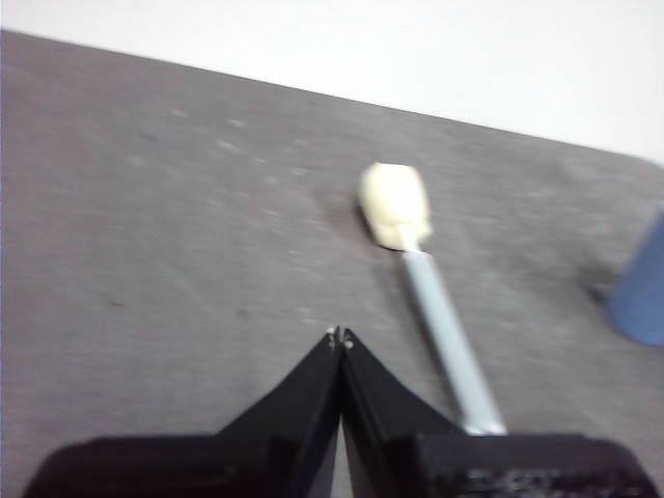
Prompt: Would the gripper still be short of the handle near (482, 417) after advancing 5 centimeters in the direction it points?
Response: Yes.

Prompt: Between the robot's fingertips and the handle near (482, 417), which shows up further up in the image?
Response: The robot's fingertips.

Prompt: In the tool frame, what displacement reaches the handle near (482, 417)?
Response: 8.2 centimeters right, then 11.3 centimeters down, then 10.4 centimeters forward.

